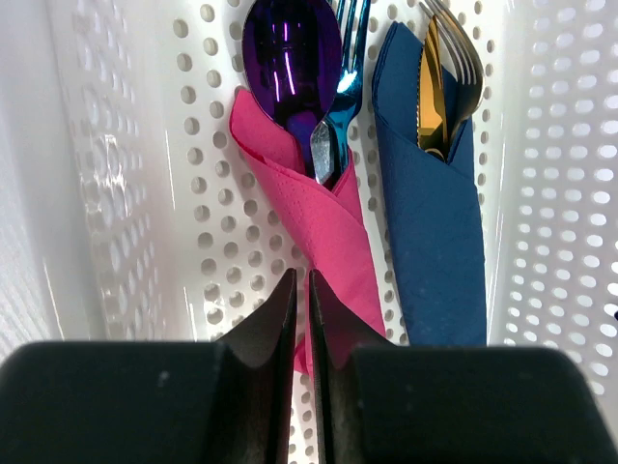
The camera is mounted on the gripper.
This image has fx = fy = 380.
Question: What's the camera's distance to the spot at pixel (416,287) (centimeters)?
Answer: approx. 20.7 centimeters

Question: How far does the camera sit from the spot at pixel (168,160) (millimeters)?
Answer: approx. 156 millimeters

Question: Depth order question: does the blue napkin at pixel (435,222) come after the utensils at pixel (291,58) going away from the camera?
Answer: yep

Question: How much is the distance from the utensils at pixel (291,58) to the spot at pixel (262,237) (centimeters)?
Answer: approx. 7.8 centimeters

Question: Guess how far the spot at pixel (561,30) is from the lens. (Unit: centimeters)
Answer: approx. 19.2 centimeters

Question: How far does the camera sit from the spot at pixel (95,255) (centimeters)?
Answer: approx. 15.3 centimeters

